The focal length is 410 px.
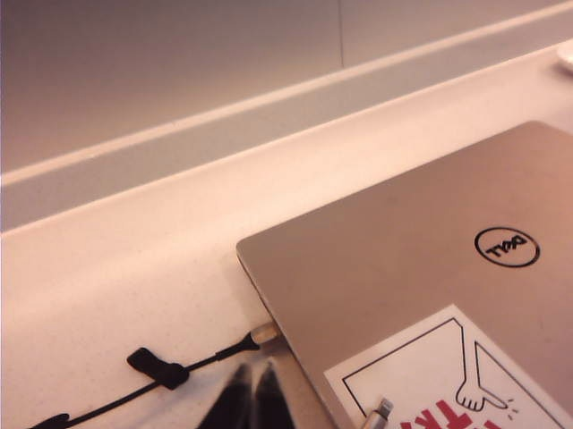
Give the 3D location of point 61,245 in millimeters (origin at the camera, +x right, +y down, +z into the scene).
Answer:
(-214, 27, 375)

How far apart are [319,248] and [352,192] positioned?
0.103 meters

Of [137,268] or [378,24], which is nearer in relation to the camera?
[137,268]

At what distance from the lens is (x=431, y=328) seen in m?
0.237

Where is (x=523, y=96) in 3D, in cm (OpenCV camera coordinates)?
(27.5, -14.3, 49.1)

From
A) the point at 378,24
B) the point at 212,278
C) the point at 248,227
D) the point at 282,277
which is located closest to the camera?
the point at 282,277

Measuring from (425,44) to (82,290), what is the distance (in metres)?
0.477

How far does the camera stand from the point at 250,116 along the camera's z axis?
1.479 feet

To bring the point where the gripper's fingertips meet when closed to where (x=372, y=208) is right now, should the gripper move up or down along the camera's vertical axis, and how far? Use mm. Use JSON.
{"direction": "up", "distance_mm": 44}

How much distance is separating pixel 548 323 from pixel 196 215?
289mm

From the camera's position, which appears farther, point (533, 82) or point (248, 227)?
point (533, 82)

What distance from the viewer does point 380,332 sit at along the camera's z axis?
239 millimetres

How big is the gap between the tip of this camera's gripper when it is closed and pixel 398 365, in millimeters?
150

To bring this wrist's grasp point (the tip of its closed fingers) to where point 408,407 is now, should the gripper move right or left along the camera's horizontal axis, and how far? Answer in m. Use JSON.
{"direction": "right", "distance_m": 0.066}

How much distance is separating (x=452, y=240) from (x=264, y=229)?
155 mm

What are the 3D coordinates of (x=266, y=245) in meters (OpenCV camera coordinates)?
(-0.021, 0.023, 0.310)

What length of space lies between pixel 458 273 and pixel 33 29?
380 mm

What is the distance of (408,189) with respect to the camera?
1.123ft

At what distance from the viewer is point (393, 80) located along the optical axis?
51.1 cm

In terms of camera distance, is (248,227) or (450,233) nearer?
(450,233)

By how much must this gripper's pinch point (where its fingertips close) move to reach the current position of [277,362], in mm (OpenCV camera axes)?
(-1, 55, 161)

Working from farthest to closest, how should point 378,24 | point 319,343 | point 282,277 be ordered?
point 378,24, point 282,277, point 319,343

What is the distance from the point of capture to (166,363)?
262 millimetres

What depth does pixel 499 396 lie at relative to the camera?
0.664ft

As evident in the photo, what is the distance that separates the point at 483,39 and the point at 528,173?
28.8 centimetres

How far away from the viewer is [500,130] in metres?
0.436

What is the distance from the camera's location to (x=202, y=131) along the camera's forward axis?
1.428 ft
